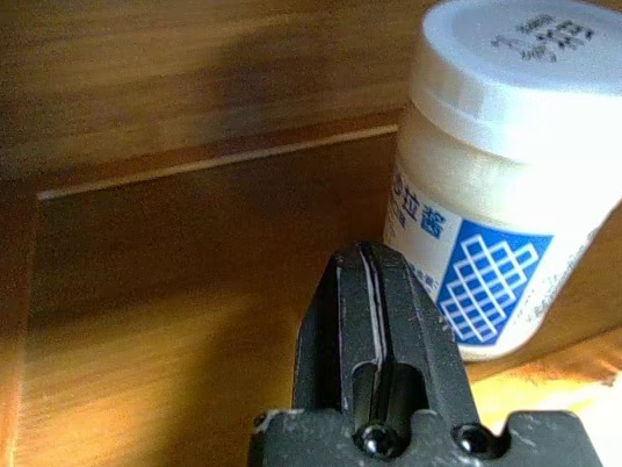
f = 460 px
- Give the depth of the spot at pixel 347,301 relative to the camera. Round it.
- 8 cm
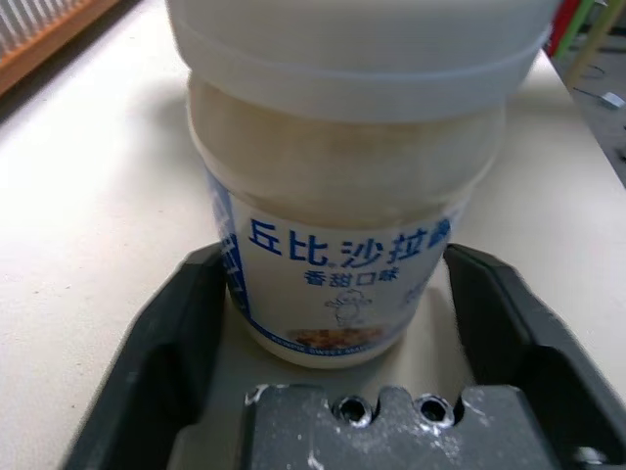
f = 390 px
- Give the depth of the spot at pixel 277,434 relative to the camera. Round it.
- 6 cm
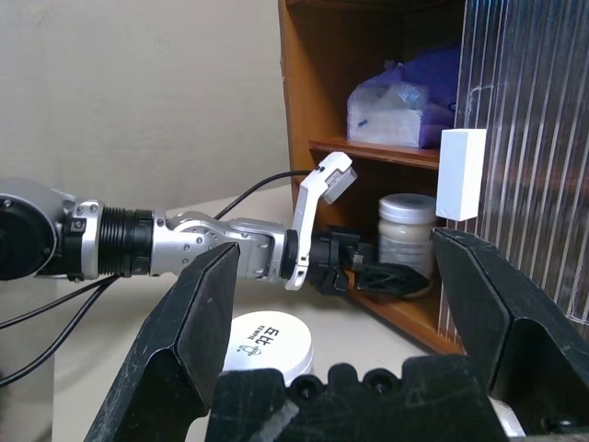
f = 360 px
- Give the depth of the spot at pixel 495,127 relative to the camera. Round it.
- 21 cm
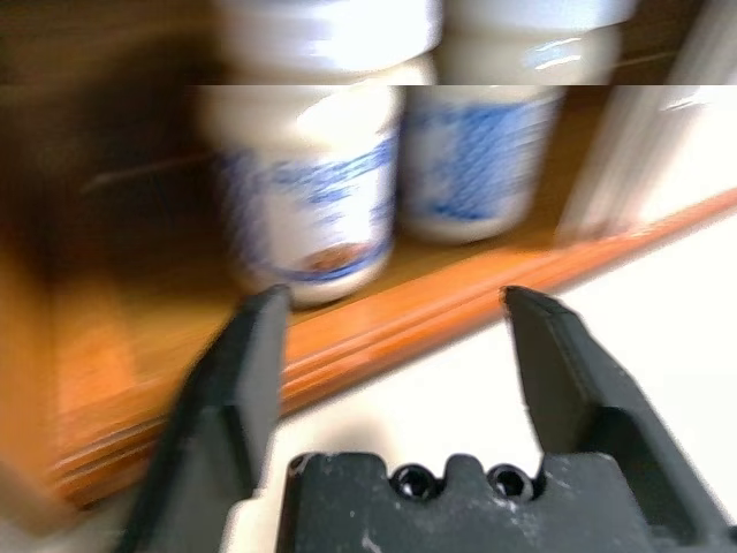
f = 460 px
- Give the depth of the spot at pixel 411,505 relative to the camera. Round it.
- 6 cm
